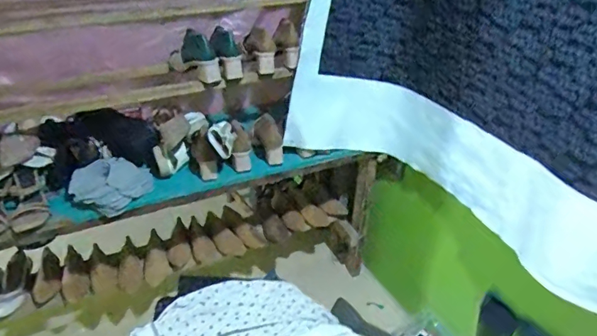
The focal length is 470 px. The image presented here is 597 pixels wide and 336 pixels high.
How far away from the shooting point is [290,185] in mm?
1986

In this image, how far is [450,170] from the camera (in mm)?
1352

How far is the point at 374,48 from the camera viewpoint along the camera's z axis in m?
1.373

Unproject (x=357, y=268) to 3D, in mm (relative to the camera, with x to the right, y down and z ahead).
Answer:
(231, 396, 1844)

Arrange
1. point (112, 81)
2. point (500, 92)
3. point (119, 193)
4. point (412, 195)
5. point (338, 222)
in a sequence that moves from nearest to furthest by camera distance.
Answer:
point (500, 92) < point (119, 193) < point (112, 81) < point (412, 195) < point (338, 222)

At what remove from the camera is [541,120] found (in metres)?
0.993

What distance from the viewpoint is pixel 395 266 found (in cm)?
169.6

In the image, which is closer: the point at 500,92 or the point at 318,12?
the point at 500,92

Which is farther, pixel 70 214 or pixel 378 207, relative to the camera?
pixel 378 207

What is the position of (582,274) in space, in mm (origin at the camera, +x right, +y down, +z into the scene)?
(600, 225, 997)

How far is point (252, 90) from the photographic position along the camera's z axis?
54.20 inches

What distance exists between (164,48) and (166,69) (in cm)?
15.8

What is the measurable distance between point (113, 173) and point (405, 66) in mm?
872

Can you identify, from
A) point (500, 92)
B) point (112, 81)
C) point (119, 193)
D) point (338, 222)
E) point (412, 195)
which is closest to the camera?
point (500, 92)

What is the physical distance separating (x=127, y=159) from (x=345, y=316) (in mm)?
940

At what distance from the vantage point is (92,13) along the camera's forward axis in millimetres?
1127

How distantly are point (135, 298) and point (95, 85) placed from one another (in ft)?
2.542

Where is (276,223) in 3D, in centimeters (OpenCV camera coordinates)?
(-8.2, 21.0, 176.0)

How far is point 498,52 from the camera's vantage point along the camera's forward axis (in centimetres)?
104.9

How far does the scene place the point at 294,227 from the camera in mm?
1756

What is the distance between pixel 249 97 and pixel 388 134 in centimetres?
44.3

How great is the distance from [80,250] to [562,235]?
4.528 ft

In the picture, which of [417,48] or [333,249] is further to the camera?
[333,249]
